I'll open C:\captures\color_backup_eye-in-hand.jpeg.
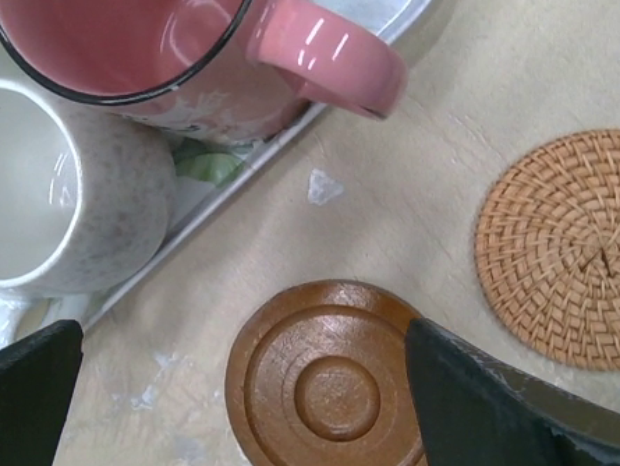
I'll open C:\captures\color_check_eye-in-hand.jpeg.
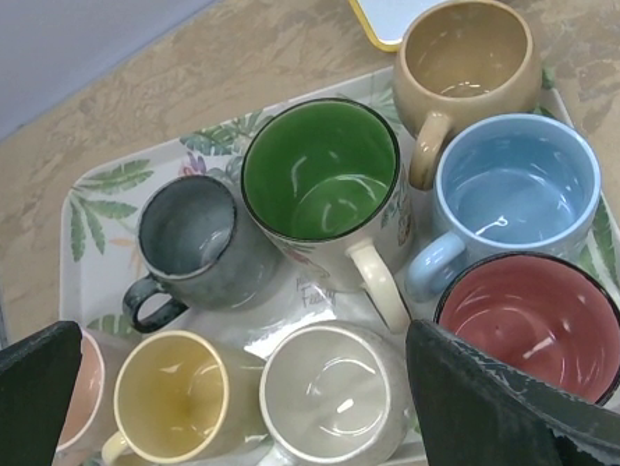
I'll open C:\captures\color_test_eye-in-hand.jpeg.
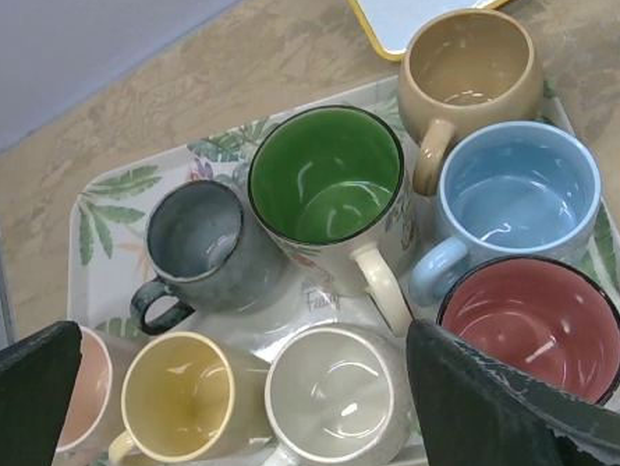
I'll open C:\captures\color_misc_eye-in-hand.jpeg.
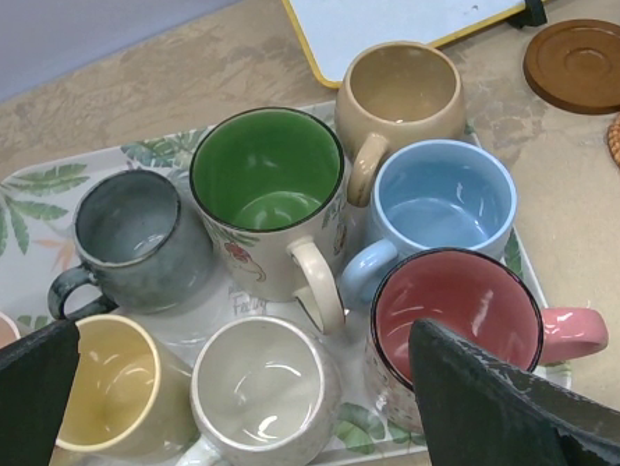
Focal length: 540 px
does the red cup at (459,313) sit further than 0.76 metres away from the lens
No.
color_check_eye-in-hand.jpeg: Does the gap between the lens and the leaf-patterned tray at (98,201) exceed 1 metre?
No.
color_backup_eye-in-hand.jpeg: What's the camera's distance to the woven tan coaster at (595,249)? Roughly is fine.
Roughly 0.23 metres.
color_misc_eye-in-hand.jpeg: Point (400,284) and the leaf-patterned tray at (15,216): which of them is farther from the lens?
The leaf-patterned tray at (15,216).
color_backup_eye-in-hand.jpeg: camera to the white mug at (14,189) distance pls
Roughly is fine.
Roughly 0.25 metres.
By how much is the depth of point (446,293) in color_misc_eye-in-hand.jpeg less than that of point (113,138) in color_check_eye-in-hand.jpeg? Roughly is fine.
0.23 metres.
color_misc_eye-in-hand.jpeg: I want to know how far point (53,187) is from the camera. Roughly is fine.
Roughly 0.50 metres.
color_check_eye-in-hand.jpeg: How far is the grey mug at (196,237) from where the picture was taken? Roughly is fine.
Roughly 0.44 metres.
